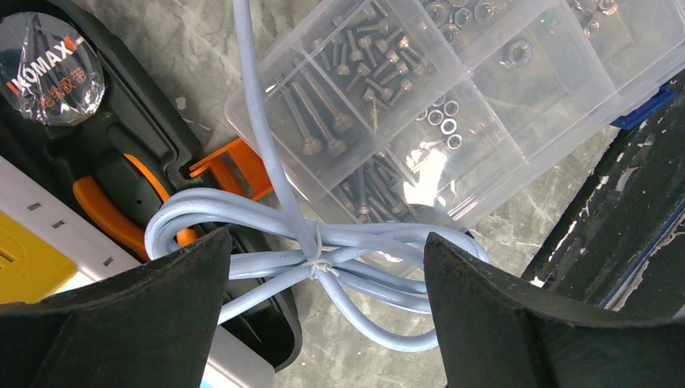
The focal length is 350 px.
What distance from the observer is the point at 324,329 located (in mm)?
262

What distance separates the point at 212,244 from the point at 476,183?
0.17 meters

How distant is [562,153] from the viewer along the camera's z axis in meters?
0.22

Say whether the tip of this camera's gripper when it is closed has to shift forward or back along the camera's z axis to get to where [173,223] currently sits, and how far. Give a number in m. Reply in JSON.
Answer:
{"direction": "forward", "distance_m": 0.026}

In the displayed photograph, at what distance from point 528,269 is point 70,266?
279 millimetres

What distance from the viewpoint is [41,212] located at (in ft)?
0.56

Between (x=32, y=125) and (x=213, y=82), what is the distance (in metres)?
0.10

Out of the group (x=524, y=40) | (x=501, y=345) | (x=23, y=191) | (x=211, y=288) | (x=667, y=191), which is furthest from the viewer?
(x=667, y=191)

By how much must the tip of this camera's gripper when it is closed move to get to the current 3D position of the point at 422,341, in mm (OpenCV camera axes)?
(47, 57, 28)

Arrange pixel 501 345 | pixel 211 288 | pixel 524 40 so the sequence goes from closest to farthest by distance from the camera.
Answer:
pixel 501 345, pixel 211 288, pixel 524 40

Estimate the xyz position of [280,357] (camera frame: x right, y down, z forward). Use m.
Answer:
(-0.040, 0.107, 0.229)

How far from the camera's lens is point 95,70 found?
0.556 ft

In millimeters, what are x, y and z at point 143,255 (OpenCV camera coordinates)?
(-116, 34, 203)

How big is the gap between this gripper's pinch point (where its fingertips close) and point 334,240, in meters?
0.01

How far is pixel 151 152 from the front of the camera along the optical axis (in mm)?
185

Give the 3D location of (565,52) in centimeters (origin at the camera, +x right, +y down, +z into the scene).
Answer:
(13.0, -8.4, 20.0)

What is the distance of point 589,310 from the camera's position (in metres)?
0.07

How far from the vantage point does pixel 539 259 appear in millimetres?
248

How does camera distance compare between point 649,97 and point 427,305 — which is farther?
point 649,97

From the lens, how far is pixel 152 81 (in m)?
0.19

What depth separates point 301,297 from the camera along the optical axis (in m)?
0.25

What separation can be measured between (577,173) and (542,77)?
2.73 inches

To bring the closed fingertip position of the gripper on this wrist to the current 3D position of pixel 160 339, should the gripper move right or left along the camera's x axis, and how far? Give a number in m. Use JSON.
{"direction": "left", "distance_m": 0.041}

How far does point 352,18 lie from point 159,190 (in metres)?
0.14

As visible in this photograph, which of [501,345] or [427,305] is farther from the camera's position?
[427,305]

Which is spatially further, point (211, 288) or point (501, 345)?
point (211, 288)

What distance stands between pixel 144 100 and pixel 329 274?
0.12 metres
